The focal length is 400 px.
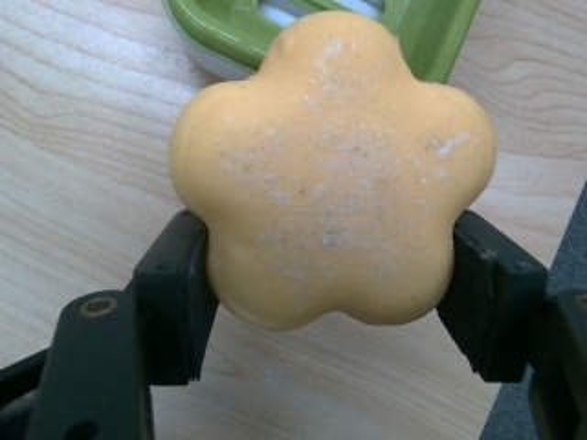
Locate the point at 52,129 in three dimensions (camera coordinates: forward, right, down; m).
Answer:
(0.146, -0.088, -0.033)

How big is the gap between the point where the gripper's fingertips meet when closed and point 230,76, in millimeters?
68

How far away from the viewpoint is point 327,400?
156 millimetres

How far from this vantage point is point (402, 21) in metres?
0.143

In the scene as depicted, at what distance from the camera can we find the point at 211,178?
0.072 meters

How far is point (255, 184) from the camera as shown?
7.3 centimetres

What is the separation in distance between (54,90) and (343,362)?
14.9cm

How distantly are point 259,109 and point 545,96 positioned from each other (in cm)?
14.5

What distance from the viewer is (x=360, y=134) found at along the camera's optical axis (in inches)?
2.88

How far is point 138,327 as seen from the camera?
64 millimetres

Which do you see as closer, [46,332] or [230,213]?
[230,213]

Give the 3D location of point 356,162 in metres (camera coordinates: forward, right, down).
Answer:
(0.073, 0.012, -0.011)

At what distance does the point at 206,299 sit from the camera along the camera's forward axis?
82mm

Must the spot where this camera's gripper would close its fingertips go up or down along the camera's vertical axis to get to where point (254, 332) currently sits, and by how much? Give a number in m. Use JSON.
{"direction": "down", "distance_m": 0.037}

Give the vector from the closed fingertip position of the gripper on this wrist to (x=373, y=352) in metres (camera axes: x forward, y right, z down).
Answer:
(0.045, 0.021, 0.046)

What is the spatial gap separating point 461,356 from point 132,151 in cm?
15.1

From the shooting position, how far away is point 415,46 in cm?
13.3

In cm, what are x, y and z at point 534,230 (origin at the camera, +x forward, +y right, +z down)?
(16.2, 10.0, 0.4)

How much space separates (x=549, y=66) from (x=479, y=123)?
0.393 feet

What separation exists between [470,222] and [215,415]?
12.1 cm

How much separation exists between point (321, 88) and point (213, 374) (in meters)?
0.121

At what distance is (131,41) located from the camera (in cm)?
14.7

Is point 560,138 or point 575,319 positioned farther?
point 560,138

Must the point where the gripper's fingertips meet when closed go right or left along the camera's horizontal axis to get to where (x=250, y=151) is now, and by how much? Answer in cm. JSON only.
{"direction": "left", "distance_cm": 1.8}

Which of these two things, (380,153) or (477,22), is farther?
(477,22)
